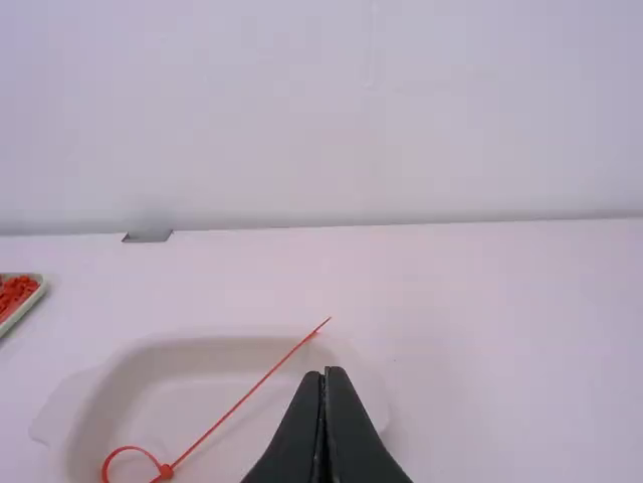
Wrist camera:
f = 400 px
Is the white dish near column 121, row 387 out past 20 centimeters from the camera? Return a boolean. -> True
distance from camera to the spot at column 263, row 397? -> 32.1 centimeters.
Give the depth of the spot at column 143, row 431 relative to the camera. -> 29.7 centimeters.
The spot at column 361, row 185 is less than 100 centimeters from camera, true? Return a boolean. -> True
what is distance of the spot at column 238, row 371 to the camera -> 33.9 centimeters.
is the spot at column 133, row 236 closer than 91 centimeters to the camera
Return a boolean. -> True
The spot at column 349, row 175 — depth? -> 56.1 centimeters.
